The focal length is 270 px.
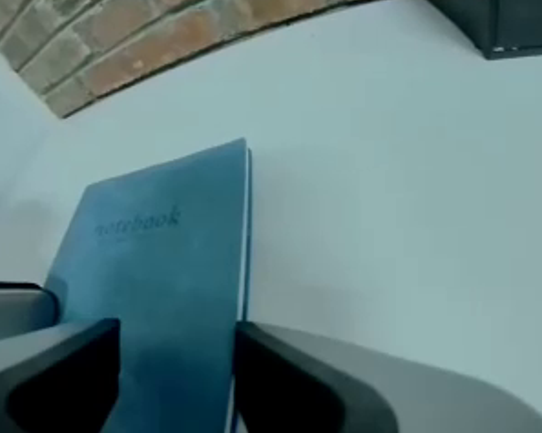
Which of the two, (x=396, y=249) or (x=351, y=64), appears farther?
(x=351, y=64)

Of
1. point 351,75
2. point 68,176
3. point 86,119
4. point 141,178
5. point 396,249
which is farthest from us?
point 86,119

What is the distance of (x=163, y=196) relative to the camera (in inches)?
5.38

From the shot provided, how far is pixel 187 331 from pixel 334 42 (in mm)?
240

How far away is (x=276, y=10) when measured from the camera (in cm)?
25.4

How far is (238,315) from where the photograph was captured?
0.110 metres

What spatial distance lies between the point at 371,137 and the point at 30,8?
42.5cm

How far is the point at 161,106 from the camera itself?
25.3 cm

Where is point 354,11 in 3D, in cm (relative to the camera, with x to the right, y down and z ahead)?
(9.4, -19.4, 23.9)

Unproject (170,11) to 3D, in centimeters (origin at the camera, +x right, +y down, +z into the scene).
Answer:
(-9.9, -23.1, 24.8)

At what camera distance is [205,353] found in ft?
0.347

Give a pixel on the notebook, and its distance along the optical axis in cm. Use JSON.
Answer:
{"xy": [156, 253], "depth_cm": 12.3}

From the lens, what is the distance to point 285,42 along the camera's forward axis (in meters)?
0.243

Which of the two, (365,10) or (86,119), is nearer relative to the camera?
(365,10)

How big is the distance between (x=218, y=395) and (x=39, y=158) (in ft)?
1.390

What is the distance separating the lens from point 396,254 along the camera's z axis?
117 millimetres

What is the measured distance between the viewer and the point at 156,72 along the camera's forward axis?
12.28 inches

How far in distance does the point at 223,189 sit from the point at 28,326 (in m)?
0.127
